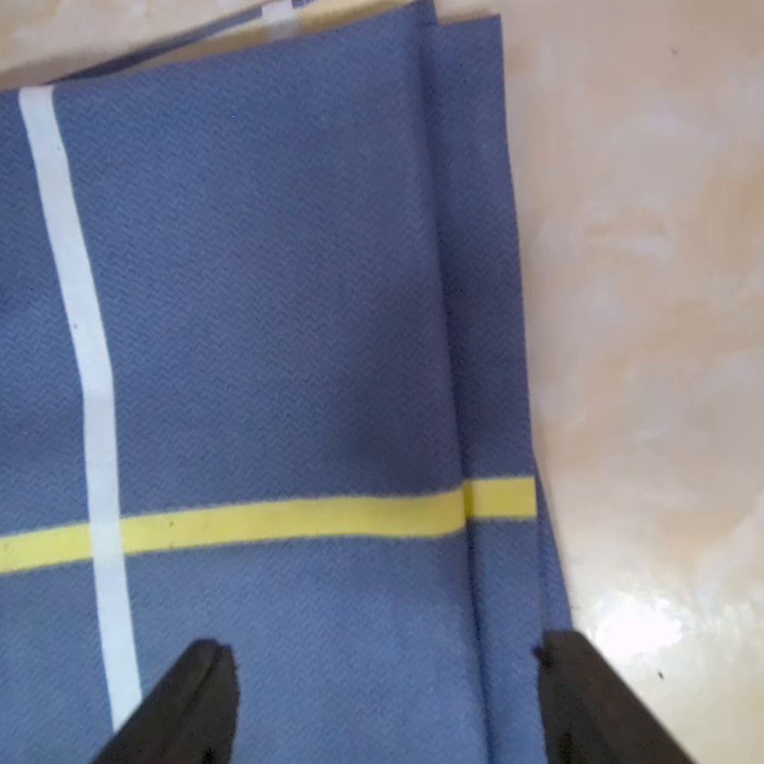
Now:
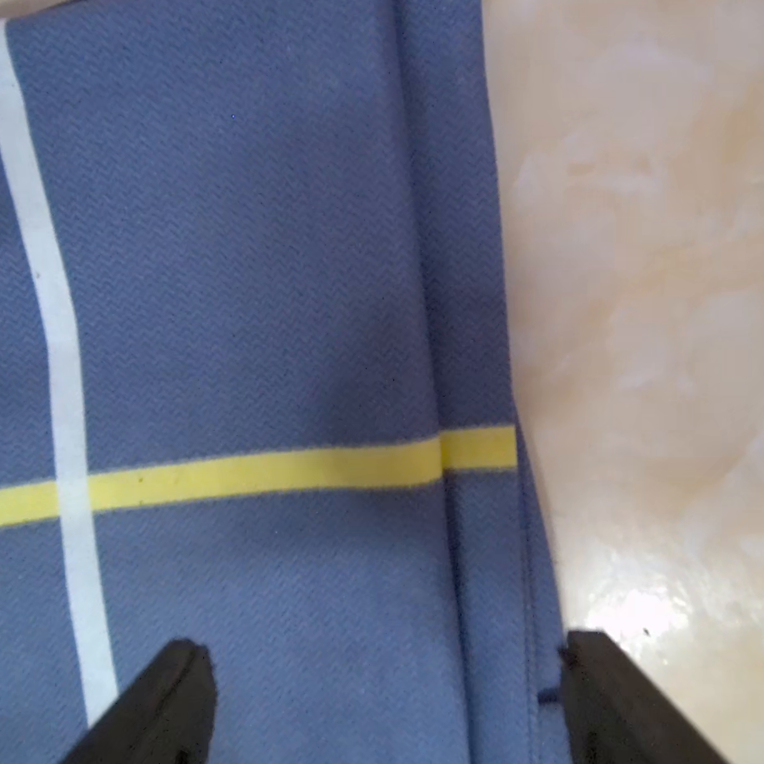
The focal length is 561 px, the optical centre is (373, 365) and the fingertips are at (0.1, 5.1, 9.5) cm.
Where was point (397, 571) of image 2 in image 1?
[421, 616]
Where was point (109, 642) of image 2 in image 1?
[139, 681]
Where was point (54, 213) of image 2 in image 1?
[94, 267]
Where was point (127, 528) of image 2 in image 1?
[157, 570]
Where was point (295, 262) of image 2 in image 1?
[325, 319]
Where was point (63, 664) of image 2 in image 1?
[94, 702]
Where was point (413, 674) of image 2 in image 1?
[436, 717]
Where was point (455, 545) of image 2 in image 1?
[476, 591]
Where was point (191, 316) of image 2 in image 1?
[223, 367]
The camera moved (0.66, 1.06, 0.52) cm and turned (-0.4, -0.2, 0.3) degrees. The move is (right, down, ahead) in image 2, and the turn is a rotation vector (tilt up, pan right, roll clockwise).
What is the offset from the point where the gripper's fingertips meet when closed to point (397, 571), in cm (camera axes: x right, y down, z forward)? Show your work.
Match in image 1: (421, 616)
Lens distortion: small, but non-square pixels can throw off triangulation
Estimated depth ≈ 12.8 cm
Right of the camera ≈ 0.6 cm
Down from the camera ≈ 4.4 cm
Offset = (right, down, depth) − fingertips = (0.6, 4.4, 12.8) − (0.1, 5.1, 9.5) = (0.5, -0.7, 3.3) cm
Between the fingers? no
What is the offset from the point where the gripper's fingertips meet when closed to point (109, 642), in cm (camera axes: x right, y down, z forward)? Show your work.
Match in image 1: (139, 681)
Lens distortion: small
Without the rotation = (139, 681) rotated by (0.4, 0.2, -0.3) degrees = (144, 677)
Disparity in x = 144 − 109 = 35 px
Pixels from centre = 144 − 373 = -229 px
Depth = (focal length × move right − pixels from centre × move ahead) / disparity = (561 × 0.66 − (-229) × 0.52) / 35 = (370.26 − (-119.08)) / 35 = 489.34 / 35 = 14.0 cm
Right of the camera ≈ -6.6 cm
Down from the camera ≈ 6.5 cm
Offset = (right, down, depth) − fingertips = (-6.6, 6.5, 14.0) − (0.1, 5.1, 9.5) = (-6.7, 1.4, 4.5) cm
Between the fingers? no
